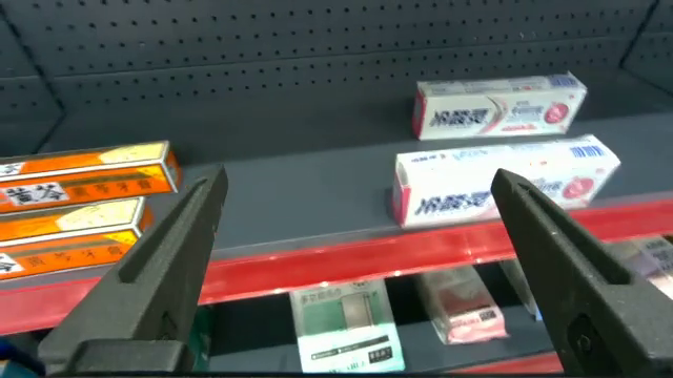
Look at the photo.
**Question:** Depth order question: does the spot at [113, 187] come after the spot at [142, 61] going away from the camera? Reply YES or NO.
**Answer:** NO

**Question:** Range to the spot at [357, 61]? Answer in millimeters. Reply in plain English.
**Answer:** Close to 501 mm.

**Question:** depth from camera for the spot at [63, 205]
Answer in millimeters. Reply in plain English.
**Answer:** I'd say 340 mm.

**Question:** Quick sanity check: the spot at [457, 195] more than 400 mm out from the camera? Reply YES or NO.
**Answer:** NO

